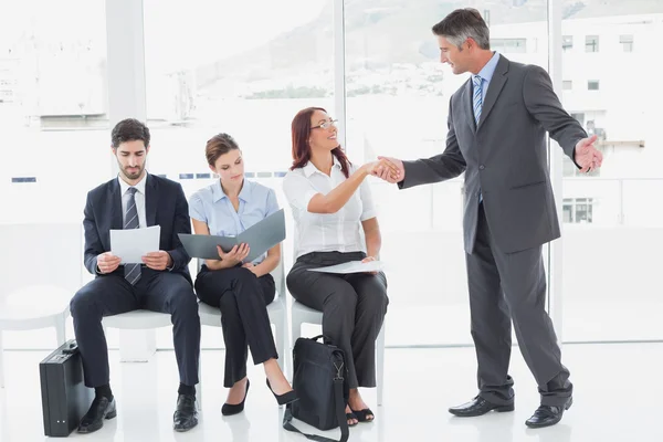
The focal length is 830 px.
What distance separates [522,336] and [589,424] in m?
0.46

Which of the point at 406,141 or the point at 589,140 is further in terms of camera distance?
the point at 406,141

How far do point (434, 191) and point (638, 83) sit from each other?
50.1 inches

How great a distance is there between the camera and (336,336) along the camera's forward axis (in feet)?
10.8

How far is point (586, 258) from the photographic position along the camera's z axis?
15.7 ft

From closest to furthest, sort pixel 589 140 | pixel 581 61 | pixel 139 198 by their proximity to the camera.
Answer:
1. pixel 589 140
2. pixel 139 198
3. pixel 581 61

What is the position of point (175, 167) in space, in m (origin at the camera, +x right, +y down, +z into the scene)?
(-0.87, -0.30, 4.62)

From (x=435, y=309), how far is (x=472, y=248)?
142cm

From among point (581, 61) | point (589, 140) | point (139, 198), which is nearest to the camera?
point (589, 140)

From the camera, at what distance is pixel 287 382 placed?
3320 mm

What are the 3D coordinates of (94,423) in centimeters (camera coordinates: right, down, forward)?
(-96, 82, 333)

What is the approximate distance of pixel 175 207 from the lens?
3.69 m

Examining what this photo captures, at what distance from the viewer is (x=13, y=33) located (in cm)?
457

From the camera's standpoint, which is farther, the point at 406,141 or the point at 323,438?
the point at 406,141

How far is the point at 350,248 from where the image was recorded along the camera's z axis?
3.69m

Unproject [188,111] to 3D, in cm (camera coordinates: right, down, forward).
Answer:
(-80, -61, 460)

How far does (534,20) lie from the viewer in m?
4.53

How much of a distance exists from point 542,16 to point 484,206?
68.4 inches

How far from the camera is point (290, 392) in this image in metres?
3.30

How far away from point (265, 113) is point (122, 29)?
0.88 m

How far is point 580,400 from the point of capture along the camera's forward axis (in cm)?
363

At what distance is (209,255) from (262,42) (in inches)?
64.0

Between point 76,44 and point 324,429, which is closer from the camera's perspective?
point 324,429
